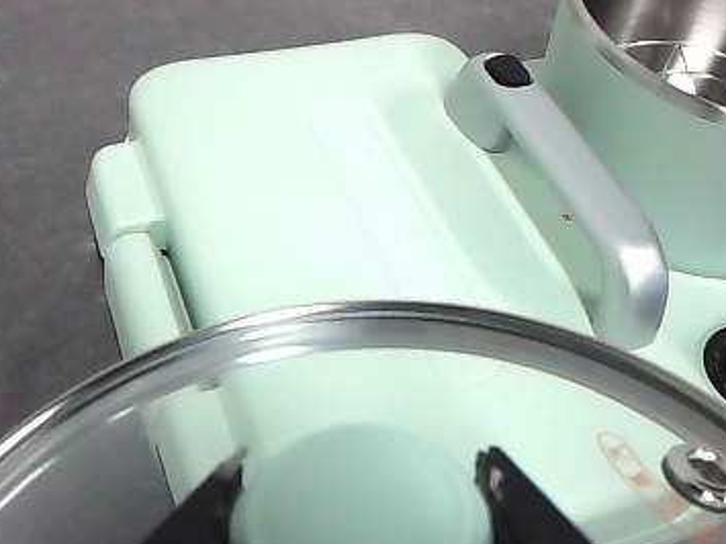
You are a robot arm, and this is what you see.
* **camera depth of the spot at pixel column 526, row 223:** 379 millimetres.
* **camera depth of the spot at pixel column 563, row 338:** 185 millimetres.
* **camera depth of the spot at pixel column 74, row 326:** 424 millimetres.
